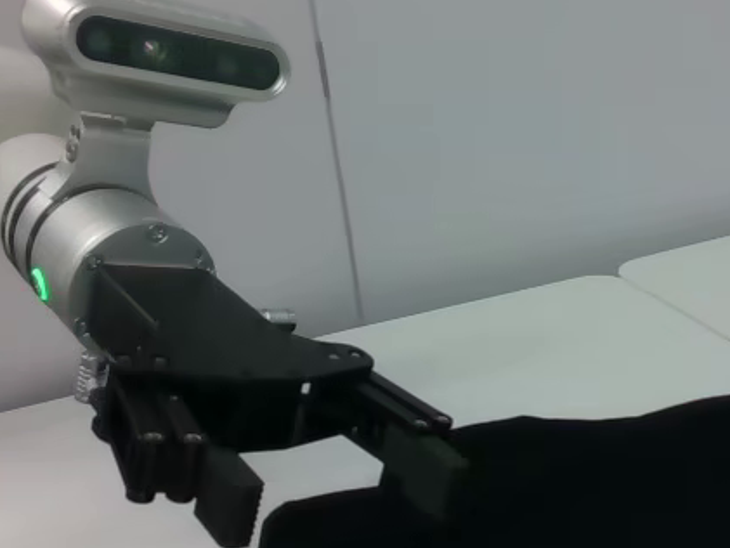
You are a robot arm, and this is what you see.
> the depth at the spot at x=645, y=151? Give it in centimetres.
Roughly 91.9 cm
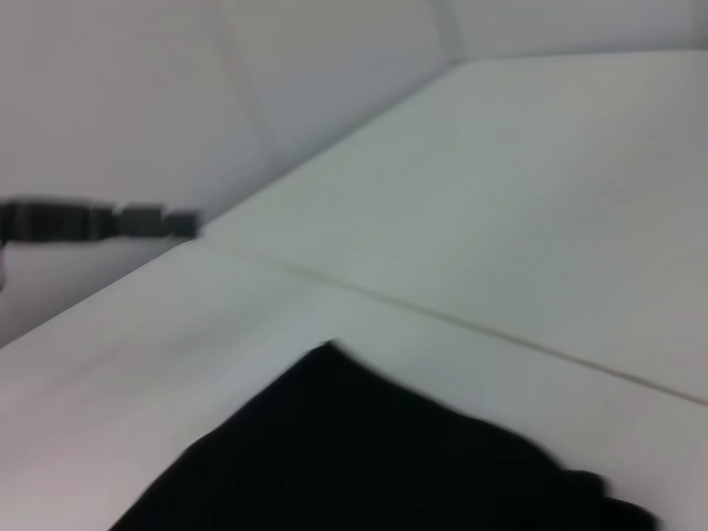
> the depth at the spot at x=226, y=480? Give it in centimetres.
Roughly 45.0 cm
